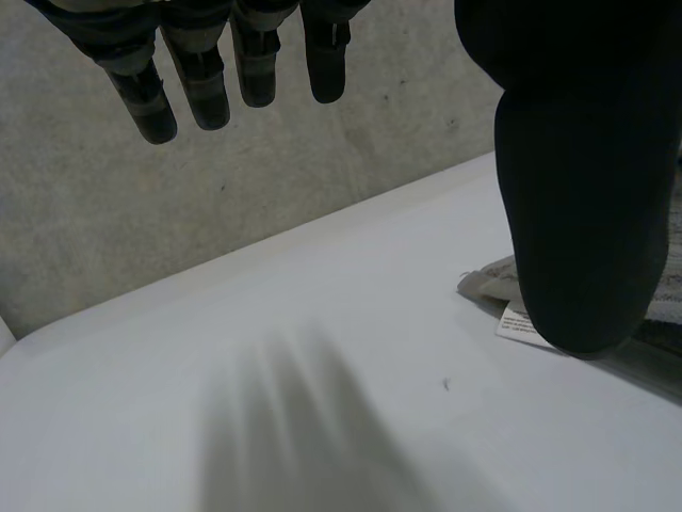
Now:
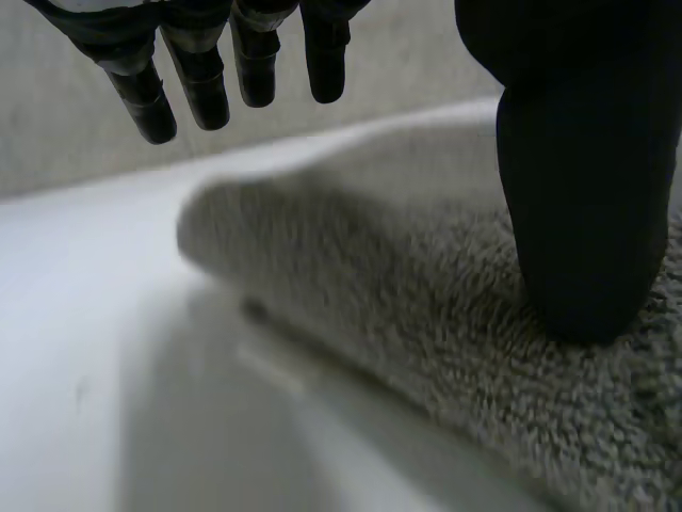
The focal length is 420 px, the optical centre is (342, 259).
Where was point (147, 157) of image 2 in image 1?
[319, 206]
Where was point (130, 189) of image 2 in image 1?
[316, 235]
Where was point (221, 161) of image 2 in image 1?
[383, 201]
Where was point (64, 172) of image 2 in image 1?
[257, 228]
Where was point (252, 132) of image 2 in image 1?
[403, 172]
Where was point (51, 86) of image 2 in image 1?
[247, 159]
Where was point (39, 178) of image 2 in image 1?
[239, 235]
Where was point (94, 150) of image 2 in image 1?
[278, 206]
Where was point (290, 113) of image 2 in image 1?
[435, 149]
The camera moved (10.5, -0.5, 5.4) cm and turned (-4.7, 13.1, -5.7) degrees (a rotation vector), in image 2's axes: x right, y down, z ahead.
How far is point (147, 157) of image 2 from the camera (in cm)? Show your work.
Match in image 1: (319, 206)
Lens distortion: small
With the camera's turn undone = (319, 206) rotated by (4.7, -13.1, 5.7) degrees = (226, 161)
Shift in x = 226 − 147 = 79 px
Pixels from centre = 226 − 342 = -116 px
Depth = (focal length × move right − pixels from centre × move ahead) / shift = (420 × 10.5 − (-116) × 5.4) / 79 = (4410 − (-626.4)) / 79 = 5036.4 / 79 = 63.8 cm
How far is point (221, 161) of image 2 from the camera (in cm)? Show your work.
Match in image 1: (383, 201)
Lens distortion: small
With the camera's turn undone = (383, 201) rotated by (4.7, -13.1, 5.7) degrees = (294, 165)
Shift in x = 294 − 221 = 73 px
Pixels from centre = 294 − 342 = -48 px
Depth = (focal length × move right − pixels from centre × move ahead) / shift = (420 × 10.5 − (-48) × 5.4) / 73 = (4410 − (-259.2)) / 73 = 4669.2 / 73 = 64.0 cm
